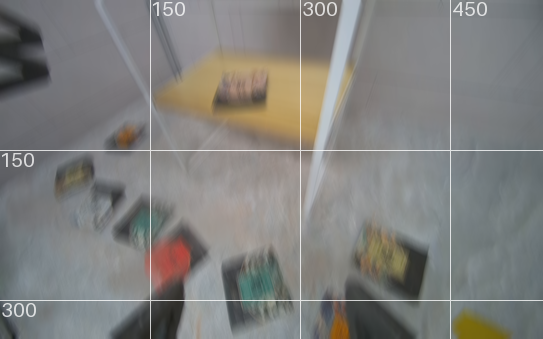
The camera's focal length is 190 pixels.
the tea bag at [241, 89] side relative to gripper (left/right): left
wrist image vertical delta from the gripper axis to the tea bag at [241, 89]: 7.2 cm up
